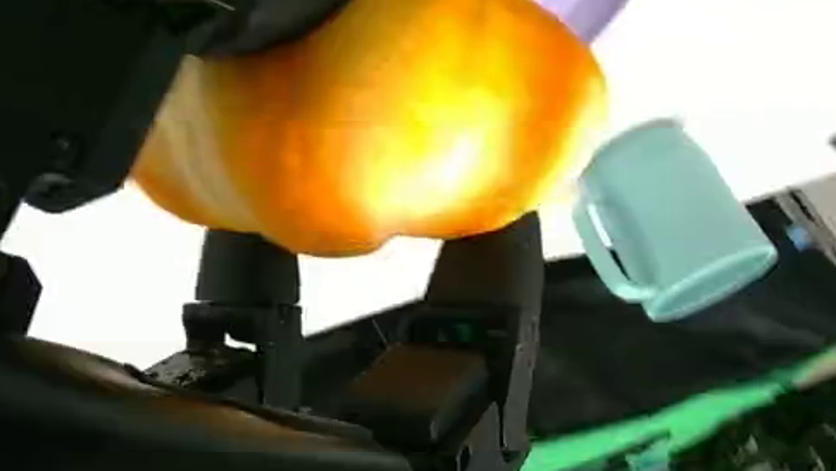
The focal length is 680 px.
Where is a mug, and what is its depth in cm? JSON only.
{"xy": [655, 200], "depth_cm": 36.7}
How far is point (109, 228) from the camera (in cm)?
28.8
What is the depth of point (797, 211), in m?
1.053
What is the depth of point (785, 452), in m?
3.556
